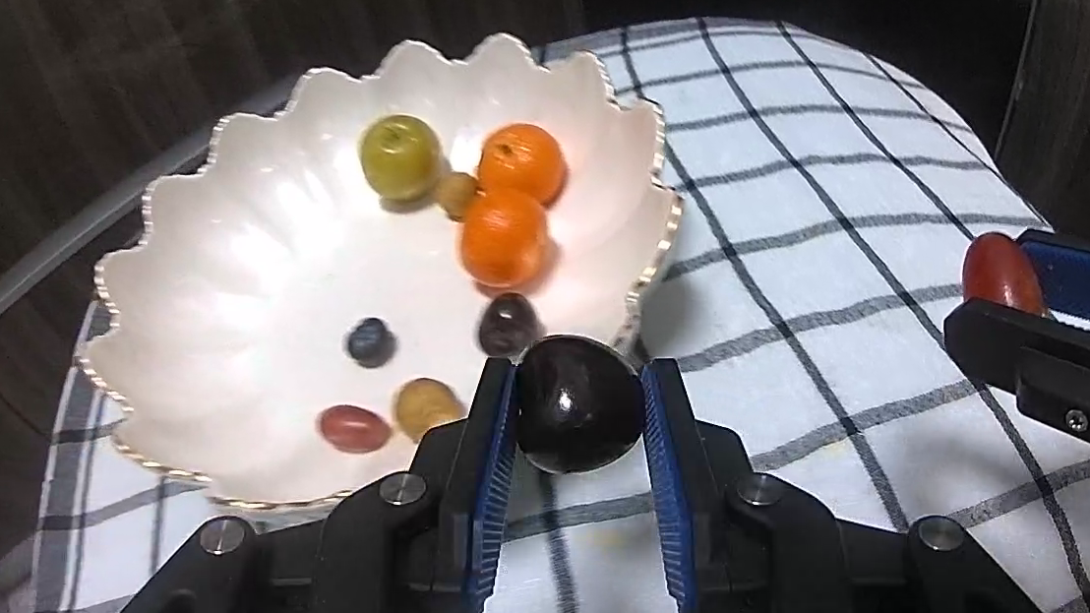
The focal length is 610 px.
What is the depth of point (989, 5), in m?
0.407
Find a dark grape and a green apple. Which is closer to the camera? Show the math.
Dark grape: at (506, 324), depth ≈ 23.7 cm
Green apple: at (400, 154), depth ≈ 31.3 cm
Compare the depths: 23.7 < 31.3
Closer: dark grape
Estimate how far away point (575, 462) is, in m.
0.113
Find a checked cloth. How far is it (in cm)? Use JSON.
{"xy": [833, 184], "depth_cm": 30.4}
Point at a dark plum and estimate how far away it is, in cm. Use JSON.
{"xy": [579, 417], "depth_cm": 11.0}
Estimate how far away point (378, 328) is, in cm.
25.5
